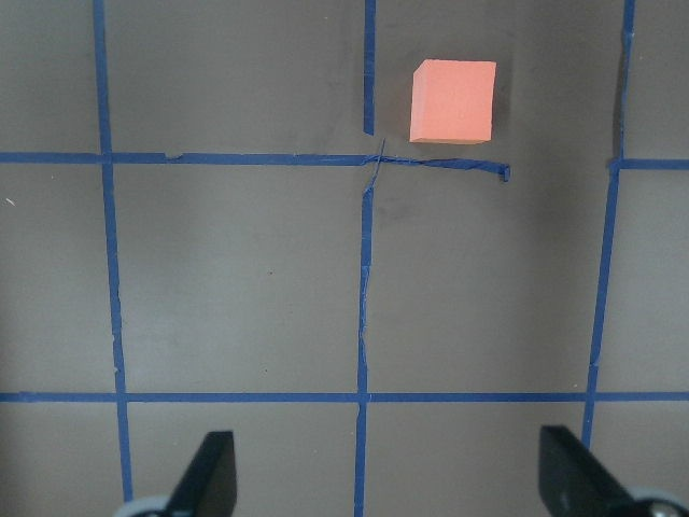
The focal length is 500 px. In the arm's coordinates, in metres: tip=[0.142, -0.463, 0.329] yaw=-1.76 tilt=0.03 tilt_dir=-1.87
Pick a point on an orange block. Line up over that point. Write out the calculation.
Orange block: at (453, 91)
Spot straight below the gripper: (350, 283)
Gap right in the image ≈ 0.085 m
Gap up in the image ≈ 0.164 m
Image right, in the arm's axes = (cos(yaw), sin(yaw)) = (cos(-1.76), sin(-1.76)) = (-0.188, -0.982)
Image up, in the arm's axes = (-sin(yaw), cos(yaw)) = (0.982, -0.188)
Move = gap right * image right + gap up * image up = 0.085 * (-0.188, -0.982) + 0.164 * (0.982, -0.188) = (0.145, -0.114) m
Target = tip + move = (0.142, -0.463) + (0.145, -0.114) = (0.287, -0.577) m
Length of the move = sqrt(0.145^2 + (-0.114)^2) = 0.184 m
Lined up before moving (within 0.02 m)? 0.184 >= 0.02, so no
